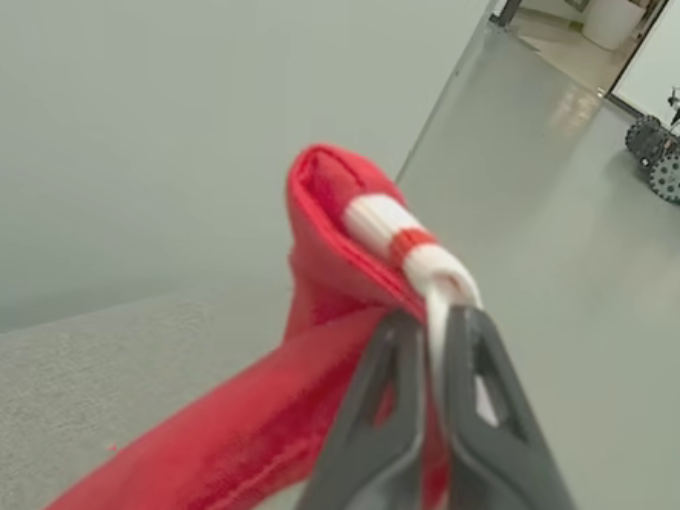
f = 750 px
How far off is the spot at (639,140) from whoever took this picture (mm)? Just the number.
3574
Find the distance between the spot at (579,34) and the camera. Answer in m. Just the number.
4.978
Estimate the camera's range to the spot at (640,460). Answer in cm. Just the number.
171.6
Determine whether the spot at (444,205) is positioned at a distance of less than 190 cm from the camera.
no
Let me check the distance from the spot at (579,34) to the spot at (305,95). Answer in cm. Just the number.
446.4
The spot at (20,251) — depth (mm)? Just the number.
903
